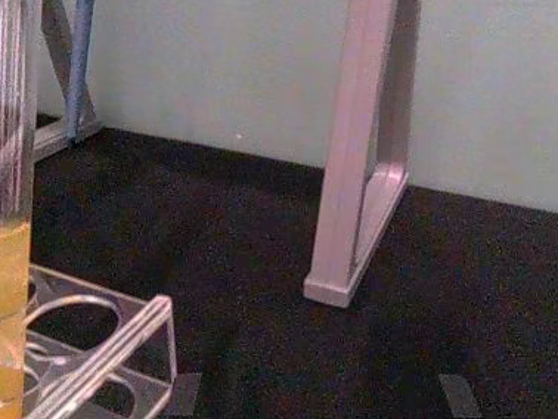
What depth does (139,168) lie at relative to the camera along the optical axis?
1.521ft

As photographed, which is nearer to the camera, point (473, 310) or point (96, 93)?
point (473, 310)

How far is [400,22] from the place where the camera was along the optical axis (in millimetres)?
357

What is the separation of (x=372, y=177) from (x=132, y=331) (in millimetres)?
273

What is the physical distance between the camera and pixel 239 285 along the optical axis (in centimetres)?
32.9

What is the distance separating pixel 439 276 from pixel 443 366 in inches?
3.08

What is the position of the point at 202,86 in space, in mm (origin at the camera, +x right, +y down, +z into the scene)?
(-64, -105, 495)

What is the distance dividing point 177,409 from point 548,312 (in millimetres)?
245

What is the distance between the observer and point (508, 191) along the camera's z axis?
43.5 centimetres

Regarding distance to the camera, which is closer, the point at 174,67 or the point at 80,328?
the point at 80,328

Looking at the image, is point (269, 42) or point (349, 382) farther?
point (269, 42)

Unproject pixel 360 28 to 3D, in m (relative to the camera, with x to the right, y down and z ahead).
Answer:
(0.040, -0.088, 0.280)

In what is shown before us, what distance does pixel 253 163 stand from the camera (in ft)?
1.578

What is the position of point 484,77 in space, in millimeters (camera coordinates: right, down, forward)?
(146, -94, 408)

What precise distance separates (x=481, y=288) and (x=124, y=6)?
364 millimetres

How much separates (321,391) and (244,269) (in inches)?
4.05

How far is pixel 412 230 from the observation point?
390mm

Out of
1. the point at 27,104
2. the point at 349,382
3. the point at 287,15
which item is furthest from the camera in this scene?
the point at 287,15

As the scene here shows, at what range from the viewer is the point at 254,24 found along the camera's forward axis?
1.494 ft

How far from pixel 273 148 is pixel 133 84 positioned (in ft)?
0.461

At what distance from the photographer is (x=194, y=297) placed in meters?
0.319

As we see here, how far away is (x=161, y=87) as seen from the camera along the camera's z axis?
0.510 meters

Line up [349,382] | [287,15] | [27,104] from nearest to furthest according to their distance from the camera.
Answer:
[27,104] < [349,382] < [287,15]
